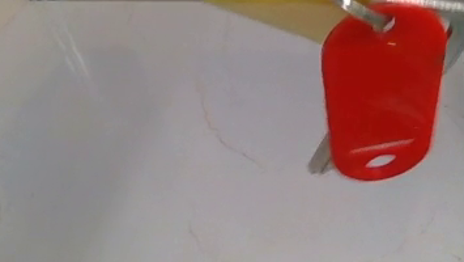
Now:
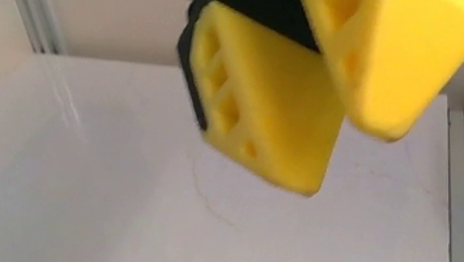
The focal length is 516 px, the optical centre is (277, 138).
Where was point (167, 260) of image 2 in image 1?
[185, 195]
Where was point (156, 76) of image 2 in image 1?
[154, 12]
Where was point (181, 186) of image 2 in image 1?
[191, 122]
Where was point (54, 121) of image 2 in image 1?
[58, 68]
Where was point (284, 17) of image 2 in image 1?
moved
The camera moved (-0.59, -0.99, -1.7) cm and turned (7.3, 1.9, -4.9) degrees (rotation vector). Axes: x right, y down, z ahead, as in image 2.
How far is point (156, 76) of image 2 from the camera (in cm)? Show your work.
In image 1: (154, 12)
Lens distortion: small
Corrected for the turn = (154, 12) rotated by (-7.3, -1.9, 4.9) degrees = (147, 69)
Disparity in x = 147 - 156 = -9 px, too small to triangulate
Estimated depth ≈ 82.5 cm
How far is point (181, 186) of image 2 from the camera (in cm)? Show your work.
In image 1: (191, 122)
Lens distortion: small
Corrected for the turn = (191, 122) rotated by (-7.3, -1.9, 4.9) degrees = (172, 180)
Disparity in x = 172 - 181 = -9 px, too small to triangulate
Estimated depth ≈ 62.2 cm
